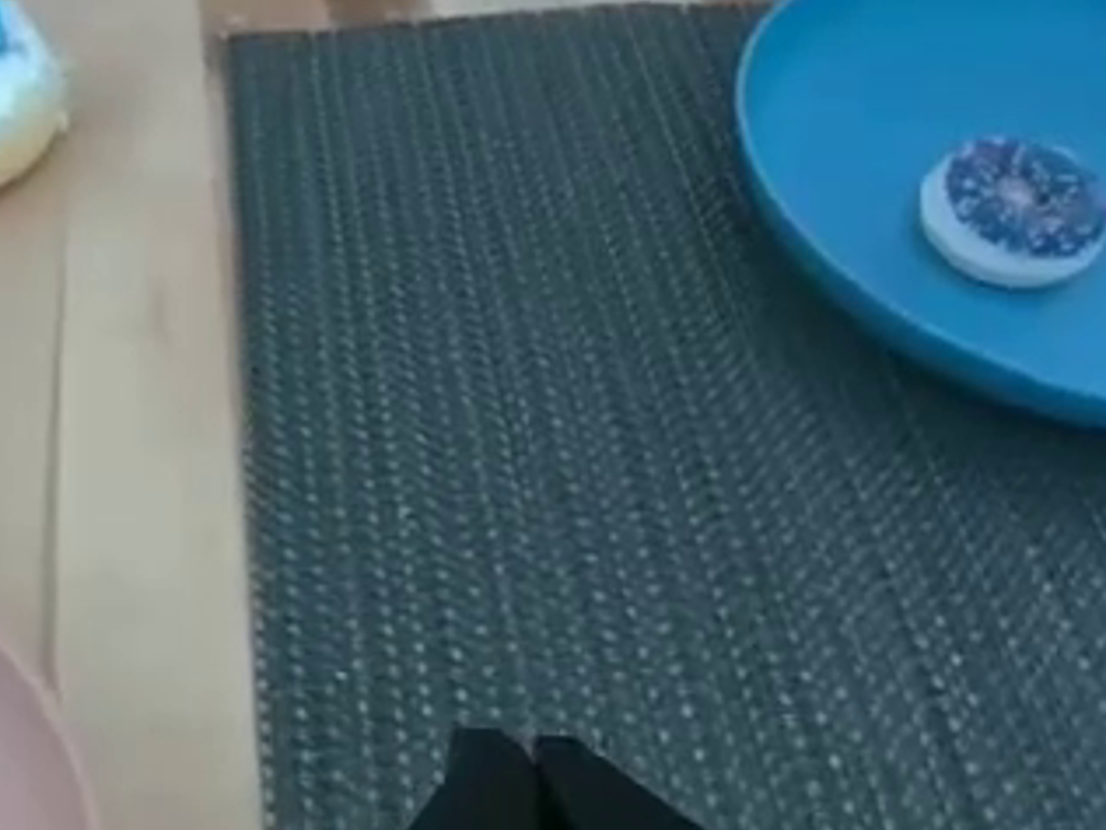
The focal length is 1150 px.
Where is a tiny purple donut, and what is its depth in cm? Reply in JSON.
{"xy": [1016, 204], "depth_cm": 31.8}
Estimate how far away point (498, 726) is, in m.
0.254
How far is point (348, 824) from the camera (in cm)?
24.1
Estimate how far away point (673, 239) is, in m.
0.337
